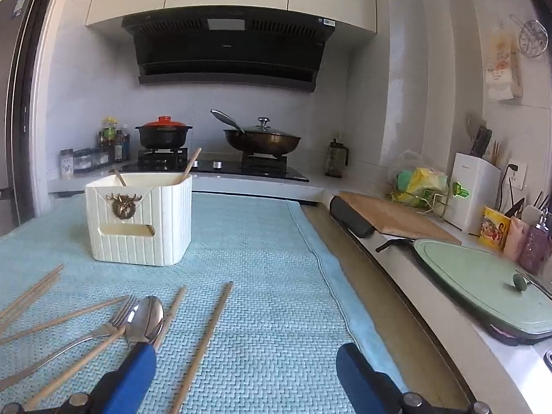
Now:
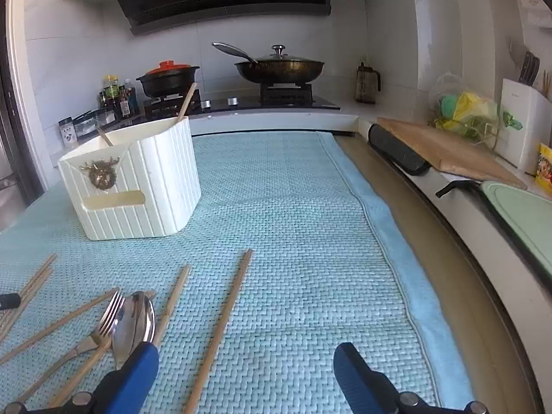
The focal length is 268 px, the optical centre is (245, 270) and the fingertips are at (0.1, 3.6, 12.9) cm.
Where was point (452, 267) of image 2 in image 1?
[386, 303]
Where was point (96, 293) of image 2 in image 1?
[107, 298]
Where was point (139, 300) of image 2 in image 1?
[154, 301]
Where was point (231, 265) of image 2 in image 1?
[217, 290]
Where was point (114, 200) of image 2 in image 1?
[128, 230]
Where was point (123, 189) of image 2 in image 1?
[138, 222]
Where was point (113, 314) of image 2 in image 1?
[128, 310]
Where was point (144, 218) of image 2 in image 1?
[150, 248]
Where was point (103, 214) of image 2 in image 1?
[115, 239]
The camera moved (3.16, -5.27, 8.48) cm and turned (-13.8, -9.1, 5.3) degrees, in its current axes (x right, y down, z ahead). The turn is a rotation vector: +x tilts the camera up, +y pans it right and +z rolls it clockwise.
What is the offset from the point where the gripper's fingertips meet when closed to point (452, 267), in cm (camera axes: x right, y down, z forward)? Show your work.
Same point in image 1: (386, 303)
Lens distortion: too large to triangulate
Depth by eye: about 23.5 cm
Right of the camera: about 23.5 cm
Down from the camera: about -0.3 cm
From the fingertips = (right, down, depth) - fingertips = (23.5, -0.3, 23.5) - (0.1, 3.6, 12.9) = (23.4, -3.9, 10.6) cm
Between the fingers? no
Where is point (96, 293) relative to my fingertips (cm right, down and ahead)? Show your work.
Same point in image 1: (107, 298)
Lens distortion: noticeable, but triangulation still works here
Without the rotation = (107, 298) rotated by (13.8, 9.1, -5.3) degrees = (157, 243)
Shift in x = 157 - 96 = 61 px
Pixels from centre = 157 - 245 = -88 px
Depth = (focal length * move right - pixels from centre * move ahead) / shift = (268 * 3.16 - (-88) * 8.48) / 61 = (846.88 - (-746.24)) / 61 = 1593.12 / 61 = 26.1 cm
Right of the camera: about -16.3 cm
Down from the camera: about 2.6 cm
From the fingertips = (right, down, depth) - fingertips = (-16.3, 2.6, 26.1) - (0.1, 3.6, 12.9) = (-16.4, -1.0, 13.2) cm
Between the fingers? no
